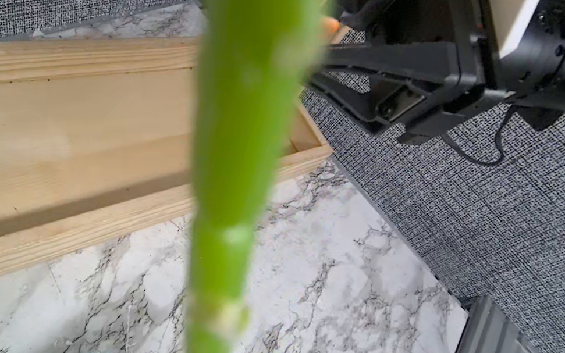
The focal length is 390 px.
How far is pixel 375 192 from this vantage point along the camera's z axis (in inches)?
30.01

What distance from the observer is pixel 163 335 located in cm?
38.3

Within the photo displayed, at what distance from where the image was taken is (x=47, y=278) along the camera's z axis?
0.338 meters

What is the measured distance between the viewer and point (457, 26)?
8.84 inches

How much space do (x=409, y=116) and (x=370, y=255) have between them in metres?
0.408

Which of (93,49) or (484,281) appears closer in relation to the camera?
(93,49)

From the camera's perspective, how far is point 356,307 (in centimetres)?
55.7

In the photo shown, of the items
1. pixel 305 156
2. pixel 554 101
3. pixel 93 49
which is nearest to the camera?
pixel 554 101

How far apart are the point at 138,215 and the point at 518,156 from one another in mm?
532

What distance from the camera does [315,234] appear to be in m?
0.585

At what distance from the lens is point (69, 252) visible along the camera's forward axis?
360 millimetres

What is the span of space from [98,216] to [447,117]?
0.968ft

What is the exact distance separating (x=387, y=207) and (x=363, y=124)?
0.526 meters

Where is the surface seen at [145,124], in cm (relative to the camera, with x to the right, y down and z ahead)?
(-18.5, -6.6, 50.1)

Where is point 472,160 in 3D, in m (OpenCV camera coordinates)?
(0.269, -0.020, 0.667)

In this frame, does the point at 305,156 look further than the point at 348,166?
No

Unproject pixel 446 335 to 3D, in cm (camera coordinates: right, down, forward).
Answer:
(22.7, 21.9, 63.1)

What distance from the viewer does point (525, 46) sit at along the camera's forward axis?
23.8cm

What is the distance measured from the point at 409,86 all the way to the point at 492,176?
1.610 ft

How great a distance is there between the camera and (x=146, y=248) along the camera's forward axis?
0.418m

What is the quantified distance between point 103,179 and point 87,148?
1.71 inches

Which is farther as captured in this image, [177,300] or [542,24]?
[177,300]

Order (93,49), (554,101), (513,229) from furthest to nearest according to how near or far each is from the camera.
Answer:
1. (513,229)
2. (93,49)
3. (554,101)
